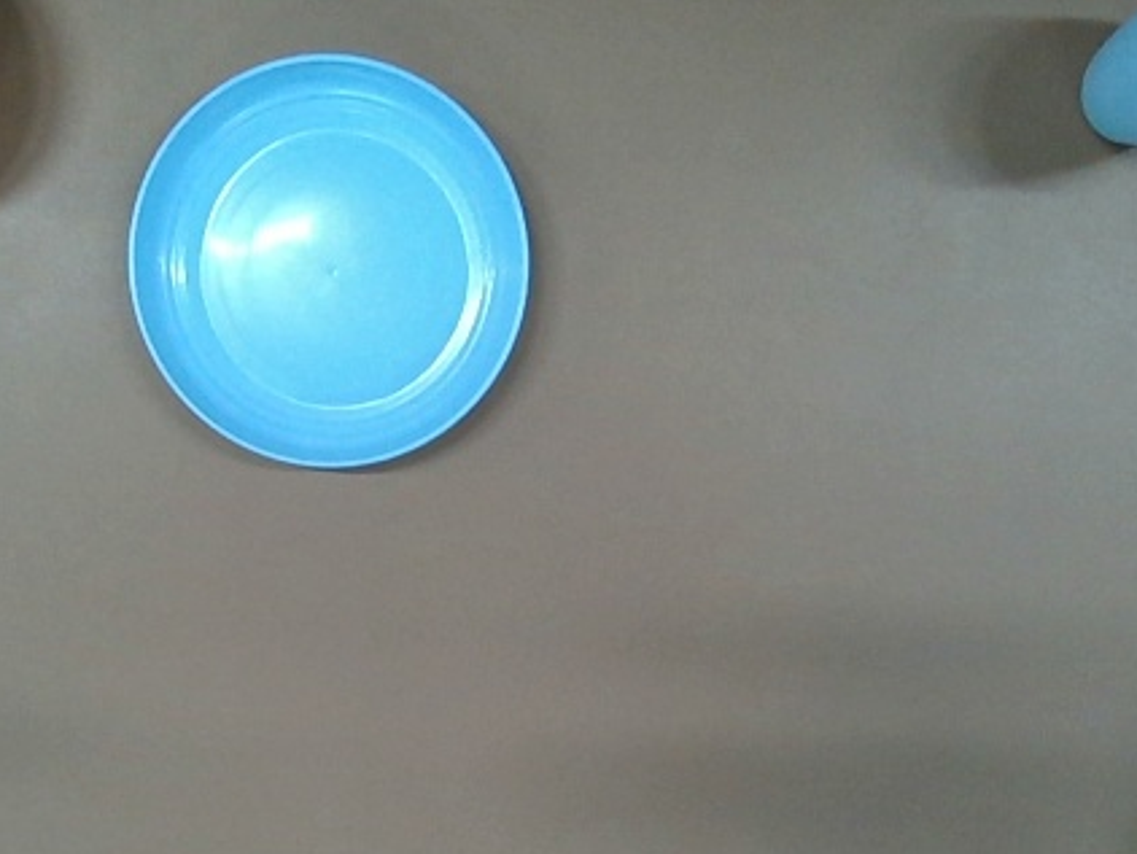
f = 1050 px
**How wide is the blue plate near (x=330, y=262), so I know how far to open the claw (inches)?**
about 7.9 in

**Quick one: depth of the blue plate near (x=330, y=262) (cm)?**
about 53.0 cm

